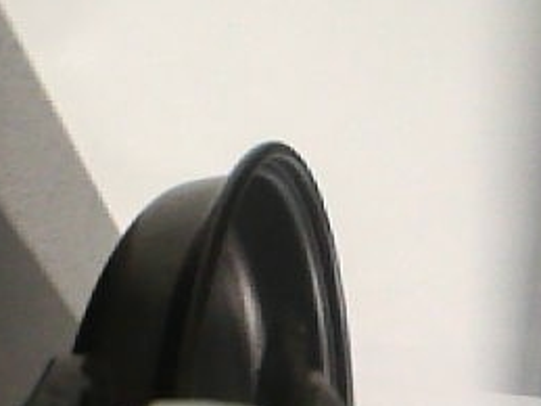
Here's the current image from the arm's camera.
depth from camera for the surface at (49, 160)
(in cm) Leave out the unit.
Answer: 55.1
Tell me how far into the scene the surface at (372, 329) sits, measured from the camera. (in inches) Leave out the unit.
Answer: 31.1
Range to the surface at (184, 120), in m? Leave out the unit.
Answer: 0.576
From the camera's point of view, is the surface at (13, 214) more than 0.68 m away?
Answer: No.
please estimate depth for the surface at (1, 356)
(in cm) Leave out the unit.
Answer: 45.9
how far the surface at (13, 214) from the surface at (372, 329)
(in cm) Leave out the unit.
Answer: 37.3
